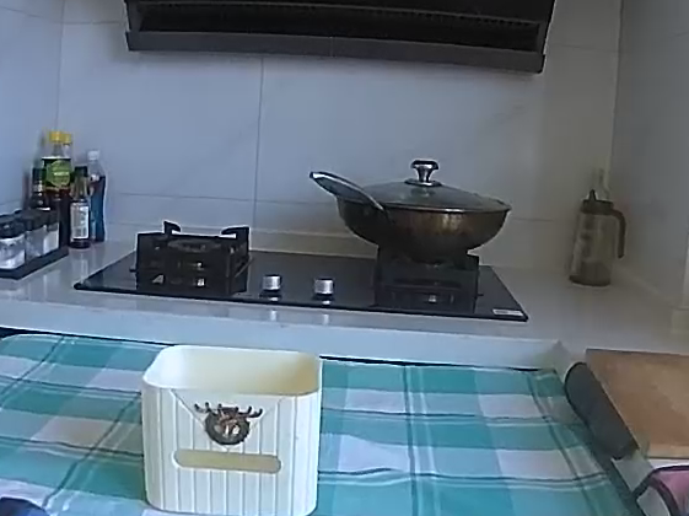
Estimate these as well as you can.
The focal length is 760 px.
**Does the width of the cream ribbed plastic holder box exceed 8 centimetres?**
yes

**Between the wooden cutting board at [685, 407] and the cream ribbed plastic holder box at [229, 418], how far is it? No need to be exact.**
approximately 50 centimetres

